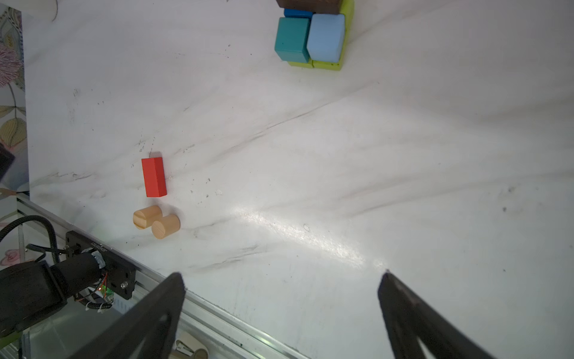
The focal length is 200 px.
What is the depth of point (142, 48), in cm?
31.8
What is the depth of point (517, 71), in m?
0.182
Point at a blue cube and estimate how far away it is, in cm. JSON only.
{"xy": [326, 39], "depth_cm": 18.8}
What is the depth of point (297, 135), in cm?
25.4
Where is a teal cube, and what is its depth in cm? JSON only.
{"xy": [290, 40], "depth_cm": 19.9}
